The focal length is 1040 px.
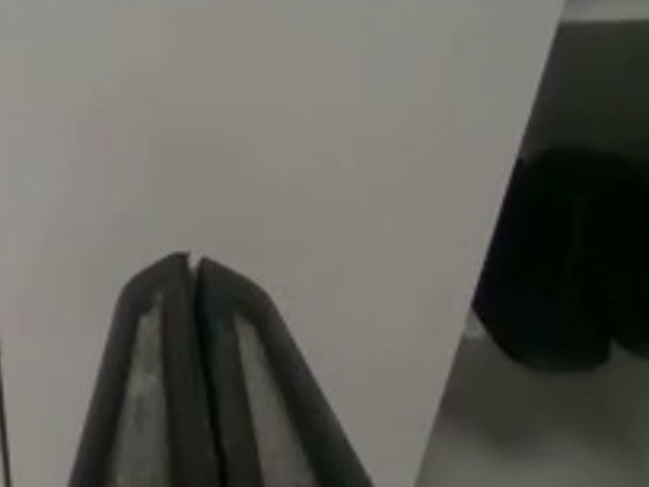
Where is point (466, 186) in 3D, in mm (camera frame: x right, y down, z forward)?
(63, -26, 523)

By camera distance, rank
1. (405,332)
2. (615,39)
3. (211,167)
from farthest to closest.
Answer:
1. (615,39)
2. (405,332)
3. (211,167)

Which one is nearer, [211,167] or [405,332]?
[211,167]

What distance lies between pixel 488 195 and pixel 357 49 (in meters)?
0.111

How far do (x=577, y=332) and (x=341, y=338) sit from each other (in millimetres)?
180

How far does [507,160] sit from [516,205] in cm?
24.3

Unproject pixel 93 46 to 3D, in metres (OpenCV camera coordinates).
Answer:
(-0.094, -0.080, 0.421)

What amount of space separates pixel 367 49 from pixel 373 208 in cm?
8.5

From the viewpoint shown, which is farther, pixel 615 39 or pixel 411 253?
pixel 615 39

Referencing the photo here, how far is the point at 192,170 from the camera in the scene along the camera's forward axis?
1.552ft

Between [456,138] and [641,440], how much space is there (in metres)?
0.481

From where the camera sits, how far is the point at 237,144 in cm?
47.2

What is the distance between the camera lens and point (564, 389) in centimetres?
95.6

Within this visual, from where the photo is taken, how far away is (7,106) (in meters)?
0.425

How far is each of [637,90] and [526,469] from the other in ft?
1.000

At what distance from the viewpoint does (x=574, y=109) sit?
2.826 ft

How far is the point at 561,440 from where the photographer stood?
0.913 meters

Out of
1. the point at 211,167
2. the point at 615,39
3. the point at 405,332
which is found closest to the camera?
the point at 211,167

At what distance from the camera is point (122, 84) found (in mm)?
436

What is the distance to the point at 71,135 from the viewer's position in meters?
0.442

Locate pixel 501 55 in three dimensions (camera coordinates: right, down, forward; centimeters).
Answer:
(7.2, -8.0, 48.4)

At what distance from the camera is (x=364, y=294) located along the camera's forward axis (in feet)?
1.801
